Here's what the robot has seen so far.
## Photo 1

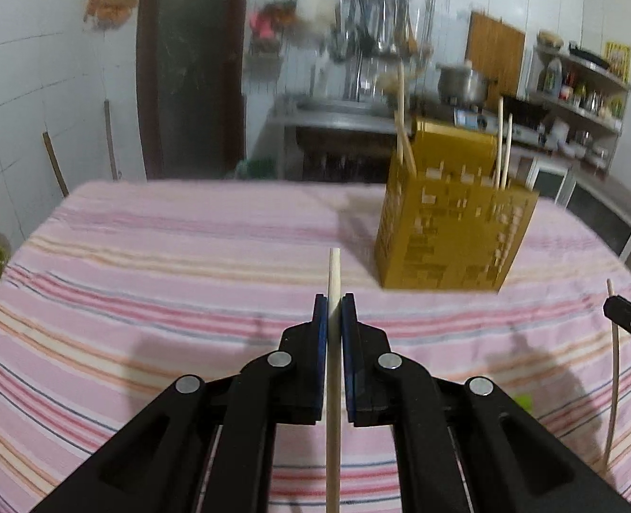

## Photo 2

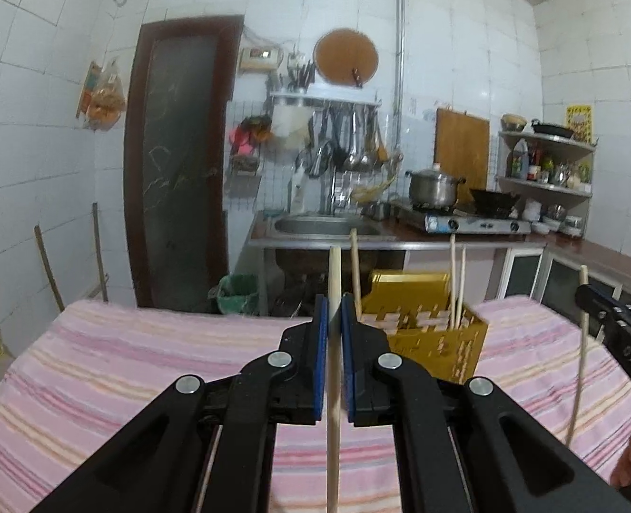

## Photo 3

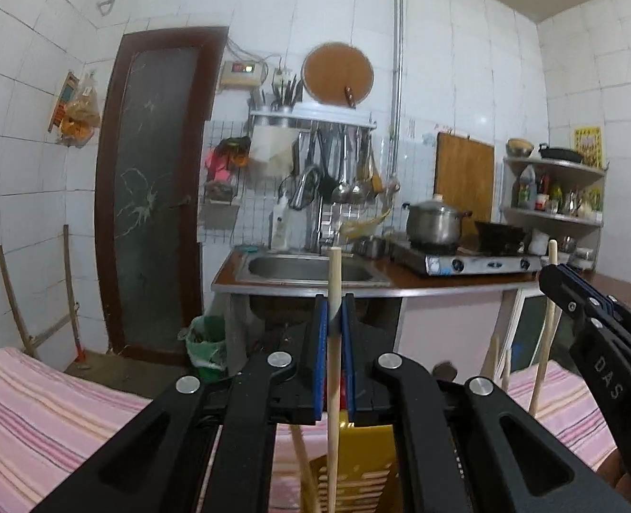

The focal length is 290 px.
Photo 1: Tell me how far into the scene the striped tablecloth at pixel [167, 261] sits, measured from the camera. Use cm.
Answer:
roughly 30.4 cm
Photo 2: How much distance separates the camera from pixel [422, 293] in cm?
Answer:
roughly 35.2 cm
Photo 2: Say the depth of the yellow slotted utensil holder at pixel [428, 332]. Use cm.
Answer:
roughly 28.3 cm
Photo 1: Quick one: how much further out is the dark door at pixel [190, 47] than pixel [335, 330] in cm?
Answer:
roughly 103.4 cm
